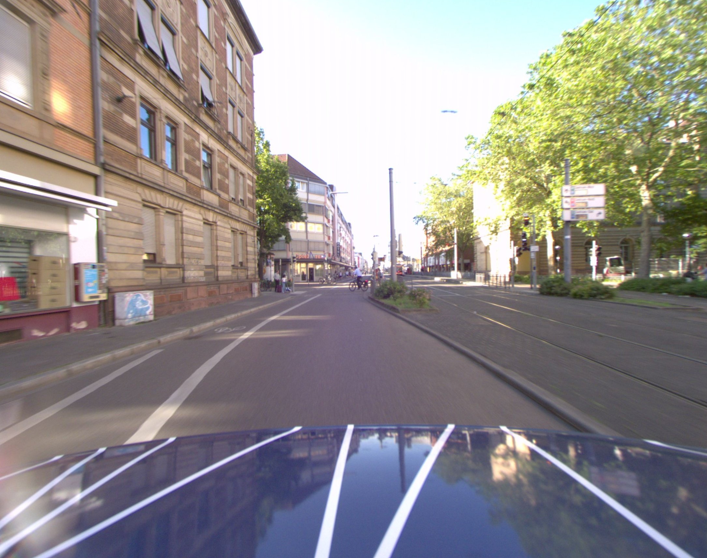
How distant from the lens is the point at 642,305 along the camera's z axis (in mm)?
9943

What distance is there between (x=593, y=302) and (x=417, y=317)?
7.76 metres

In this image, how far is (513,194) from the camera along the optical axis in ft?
93.9

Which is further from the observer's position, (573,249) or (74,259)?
(573,249)

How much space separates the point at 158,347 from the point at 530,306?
1179 cm

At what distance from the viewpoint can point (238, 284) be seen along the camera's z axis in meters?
17.0

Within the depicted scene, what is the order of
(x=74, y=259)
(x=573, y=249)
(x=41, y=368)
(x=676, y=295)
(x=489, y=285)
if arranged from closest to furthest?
(x=41, y=368), (x=74, y=259), (x=676, y=295), (x=489, y=285), (x=573, y=249)

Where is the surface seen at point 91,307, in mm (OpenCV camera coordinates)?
(-7272, 798, 8151)

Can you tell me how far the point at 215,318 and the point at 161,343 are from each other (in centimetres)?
357

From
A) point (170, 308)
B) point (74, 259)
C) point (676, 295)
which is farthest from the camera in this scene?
point (676, 295)

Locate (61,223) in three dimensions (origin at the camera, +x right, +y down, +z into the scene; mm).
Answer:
(-7327, -1404, 7360)

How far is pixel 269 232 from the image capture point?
107ft

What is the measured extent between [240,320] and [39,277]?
562 cm

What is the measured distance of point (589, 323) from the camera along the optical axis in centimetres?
755

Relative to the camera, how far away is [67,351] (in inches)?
255

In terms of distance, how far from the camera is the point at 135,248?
978 centimetres

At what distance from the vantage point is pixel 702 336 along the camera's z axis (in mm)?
6242

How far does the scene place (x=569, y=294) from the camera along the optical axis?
13752 millimetres

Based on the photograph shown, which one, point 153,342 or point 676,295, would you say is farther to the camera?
point 676,295

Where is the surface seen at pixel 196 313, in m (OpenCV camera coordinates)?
(-6.59, 1.42, 12.34)

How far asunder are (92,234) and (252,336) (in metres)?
5.26

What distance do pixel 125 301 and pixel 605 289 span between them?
1704cm
